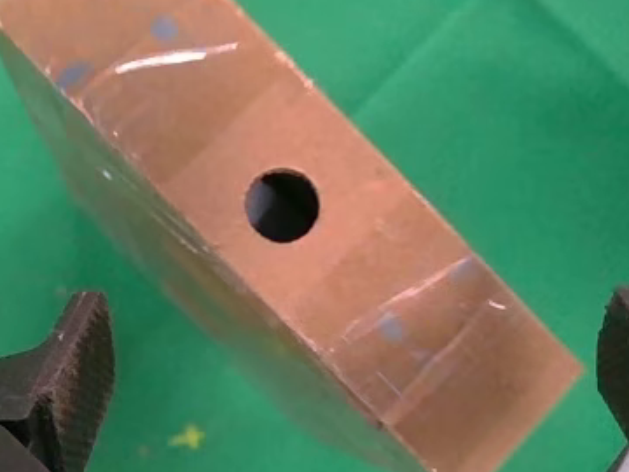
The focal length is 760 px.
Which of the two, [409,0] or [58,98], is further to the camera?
[409,0]

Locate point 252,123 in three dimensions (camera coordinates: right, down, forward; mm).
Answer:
(-16, -29, 200)

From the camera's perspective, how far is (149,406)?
42.1 cm

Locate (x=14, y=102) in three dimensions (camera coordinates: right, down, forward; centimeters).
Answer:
(-17.1, -7.6, 43.5)

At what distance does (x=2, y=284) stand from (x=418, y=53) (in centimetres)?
28.8

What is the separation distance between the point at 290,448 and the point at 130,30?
29.9cm

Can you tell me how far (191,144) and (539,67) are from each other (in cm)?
37.2

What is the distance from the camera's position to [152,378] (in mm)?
423

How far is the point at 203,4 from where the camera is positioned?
202mm

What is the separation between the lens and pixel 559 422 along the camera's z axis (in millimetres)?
481

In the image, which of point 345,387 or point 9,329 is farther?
point 9,329

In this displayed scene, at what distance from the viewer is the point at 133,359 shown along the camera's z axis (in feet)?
1.386

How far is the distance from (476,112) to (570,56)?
0.269 ft

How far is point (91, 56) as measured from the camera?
194 millimetres

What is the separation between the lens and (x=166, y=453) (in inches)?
16.49

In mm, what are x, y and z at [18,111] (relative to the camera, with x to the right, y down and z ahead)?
(-169, -71, 435)

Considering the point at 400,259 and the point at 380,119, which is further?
the point at 380,119

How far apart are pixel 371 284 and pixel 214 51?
0.073 metres

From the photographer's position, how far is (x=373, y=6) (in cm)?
48.9

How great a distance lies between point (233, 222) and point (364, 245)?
0.035 metres

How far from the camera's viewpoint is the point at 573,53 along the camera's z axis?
1.695 ft
